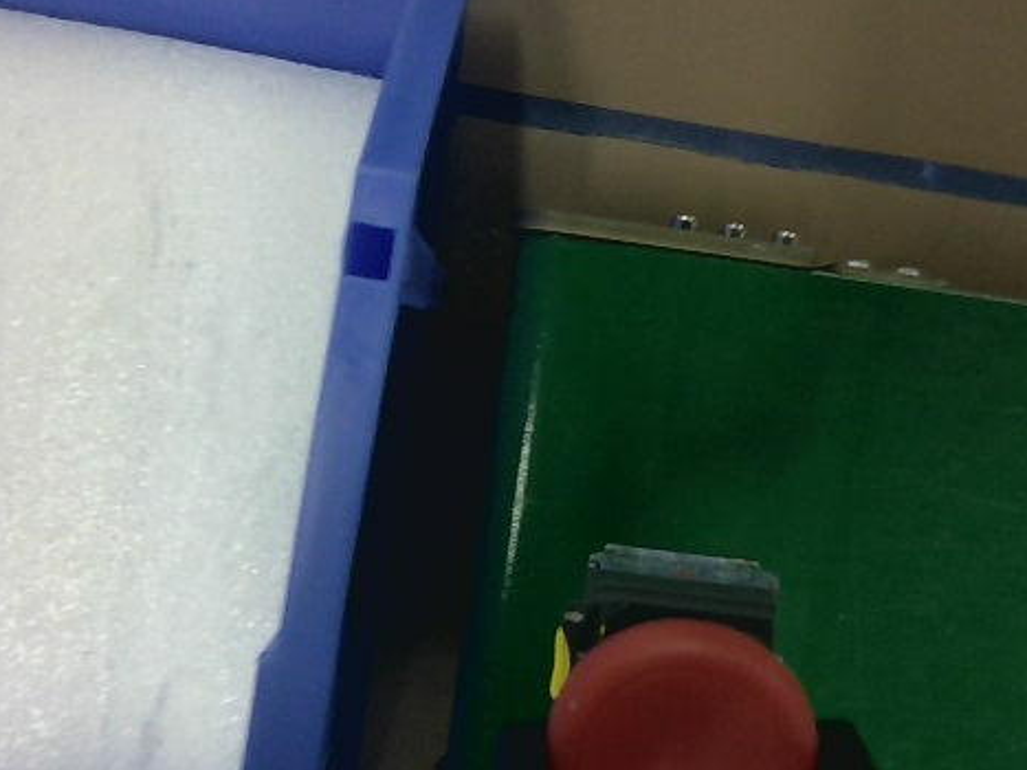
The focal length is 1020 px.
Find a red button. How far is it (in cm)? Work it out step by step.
Pixel: (685, 738)
Opposite edges: (550, 760), (814, 760)
Size in the image = 814 − 550 = 264 px
Real size ≈ 3.7 cm
Depth = focal length × real size ÷ size in the image = 1020 × 3.7 ÷ 264 = 14.3 cm
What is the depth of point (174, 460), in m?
0.300
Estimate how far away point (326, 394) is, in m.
0.199
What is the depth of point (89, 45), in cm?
29.2
